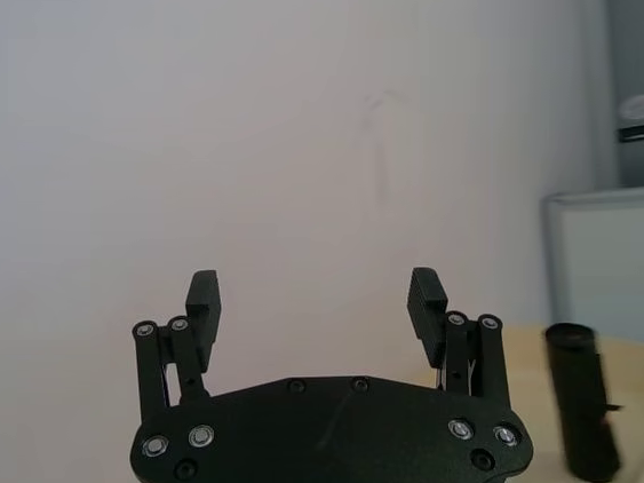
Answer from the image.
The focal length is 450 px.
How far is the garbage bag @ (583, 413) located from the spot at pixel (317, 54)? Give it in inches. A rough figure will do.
~18 inches
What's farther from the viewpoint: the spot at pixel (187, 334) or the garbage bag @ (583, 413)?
the garbage bag @ (583, 413)
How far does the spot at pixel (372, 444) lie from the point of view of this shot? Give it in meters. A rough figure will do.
~0.10 meters
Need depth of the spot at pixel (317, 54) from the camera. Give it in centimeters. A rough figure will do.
~53 centimeters
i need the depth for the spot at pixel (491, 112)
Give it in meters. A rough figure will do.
~0.77 meters
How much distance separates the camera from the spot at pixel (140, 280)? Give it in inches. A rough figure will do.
~16 inches
